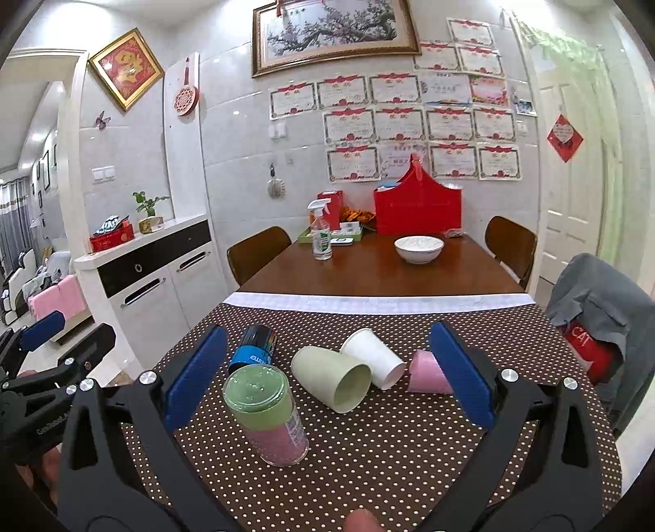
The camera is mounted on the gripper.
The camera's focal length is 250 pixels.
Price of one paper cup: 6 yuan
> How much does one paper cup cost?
One paper cup costs 6 yuan.
> What's the range from the camera to the point at (402, 260)?
Maybe 84.6 cm.
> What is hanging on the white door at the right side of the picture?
It is a red diamond-shaped decoration.
> Is the point at (225, 174) at a shallower depth than the point at (344, 95)? Reply YES or NO.
NO
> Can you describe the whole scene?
A dining table in a bright home is partly covered by a brown cloth with white dots, with several cups, a jar and a dark can near the front and a white bowl and a spray bottle further back. Rows of certificates and a framed picture of a blossoming tree hang on the grey wall behind it. Black gripper arms with blue pads reach in from the bottom of the view.
> In terms of depth, which comes first from the camera: the point at (208, 107) or the point at (437, 331)?
The nearer one is the point at (437, 331).
> What's the depth of the dotted cloth at (389, 458) in this frame?
The dotted cloth at (389, 458) sits about 22.8 cm away.
